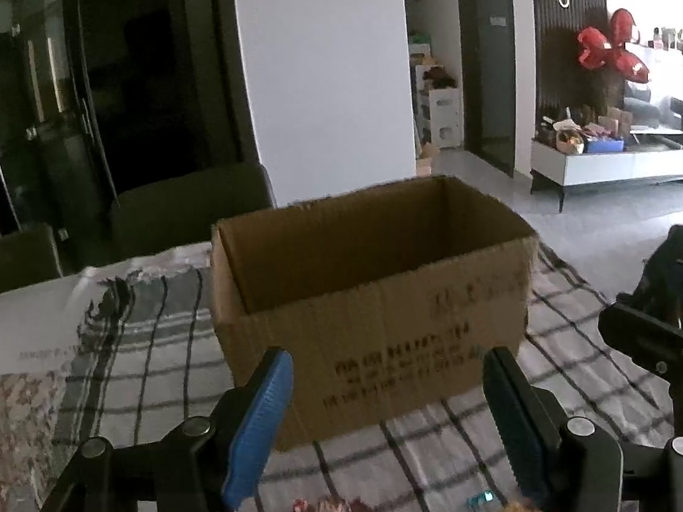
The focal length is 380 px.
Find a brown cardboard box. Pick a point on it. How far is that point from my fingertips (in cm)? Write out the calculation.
Where the fingertips would meet: pixel (387, 355), depth ≈ 13.1 cm
Brown cardboard box: pixel (386, 289), depth ≈ 22.9 cm
Forward = object depth - fingertip depth = 22.9 - 13.1 = 9.8 cm
Right of the fingertips ≈ 0.0 cm
Down from the fingertips ≈ -1.5 cm
Straight-line distance = √(forward² + right² + down²) = √(9.8² + 0.0² + (-1.5)²) = 9.9 cm
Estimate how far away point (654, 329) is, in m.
0.110
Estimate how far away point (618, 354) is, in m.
0.333
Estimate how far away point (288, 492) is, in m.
0.249
